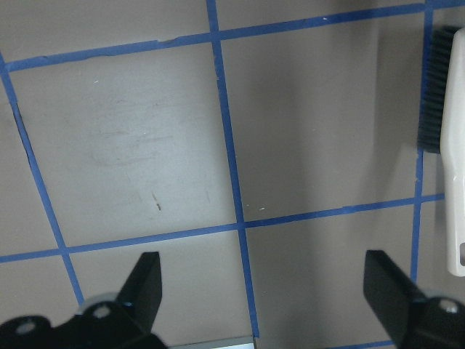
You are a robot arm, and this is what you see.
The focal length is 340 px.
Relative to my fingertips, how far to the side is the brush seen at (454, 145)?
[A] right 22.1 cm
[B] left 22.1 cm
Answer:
[A]
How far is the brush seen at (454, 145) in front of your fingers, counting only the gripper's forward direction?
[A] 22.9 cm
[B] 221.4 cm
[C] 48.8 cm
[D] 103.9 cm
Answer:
[A]
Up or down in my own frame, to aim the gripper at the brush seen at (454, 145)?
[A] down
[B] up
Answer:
[B]
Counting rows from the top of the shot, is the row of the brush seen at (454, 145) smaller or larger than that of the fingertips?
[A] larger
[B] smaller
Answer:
[B]
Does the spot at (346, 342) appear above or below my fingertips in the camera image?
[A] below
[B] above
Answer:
[A]
